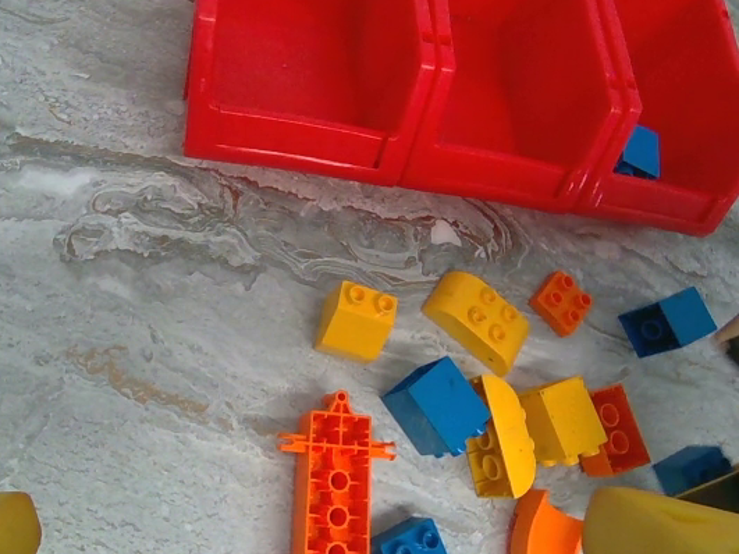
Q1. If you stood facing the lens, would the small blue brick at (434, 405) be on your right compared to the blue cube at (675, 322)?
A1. yes

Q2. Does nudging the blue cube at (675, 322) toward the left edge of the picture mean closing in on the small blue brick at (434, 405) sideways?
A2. yes

